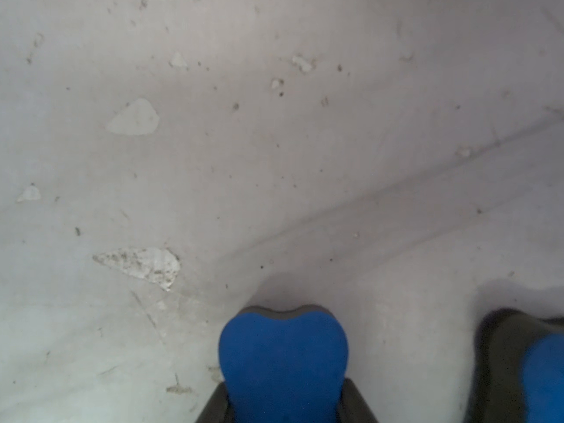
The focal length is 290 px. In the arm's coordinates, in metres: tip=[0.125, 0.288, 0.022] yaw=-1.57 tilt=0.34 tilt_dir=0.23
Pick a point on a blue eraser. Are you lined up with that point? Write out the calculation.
Blue eraser: at (284, 381)
Where the gripper would land: (284, 396)
Gap right in the image ≈ 0.001 m
Gap up in the image ≈ 0.012 m
Image right, in the arm's axes = (cos(yaw), sin(yaw)) = (cos(-1.57), sin(-1.57)) = (0.001, -1.000)
Image up, in the arm's axes = (-sin(yaw), cos(yaw)) = (1.000, 0.001)
Move = gap right × image right + gap up × image up = 0.001 × (0.001, -1.000) + 0.012 × (1.000, 0.001) = (0.012, -0.001) m
Target = tip + move = (0.125, 0.288) + (0.012, -0.001) = (0.137, 0.287) m
Length of the move = √(0.012² + (-0.001)²) = 0.012 m
Lined up (within 0.02 m)? 0.012 < 0.02, so yes
